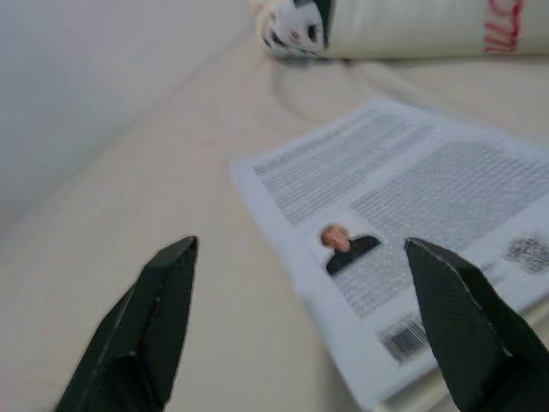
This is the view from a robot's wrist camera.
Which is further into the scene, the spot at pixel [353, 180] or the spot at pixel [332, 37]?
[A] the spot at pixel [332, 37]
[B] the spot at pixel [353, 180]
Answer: [A] the spot at pixel [332, 37]
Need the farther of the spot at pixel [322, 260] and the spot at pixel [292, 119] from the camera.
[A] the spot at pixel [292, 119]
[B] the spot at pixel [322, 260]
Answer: [A] the spot at pixel [292, 119]
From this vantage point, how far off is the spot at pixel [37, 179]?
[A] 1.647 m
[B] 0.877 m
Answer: [B] 0.877 m
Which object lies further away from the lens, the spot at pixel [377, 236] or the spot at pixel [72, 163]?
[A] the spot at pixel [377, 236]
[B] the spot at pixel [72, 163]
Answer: [B] the spot at pixel [72, 163]
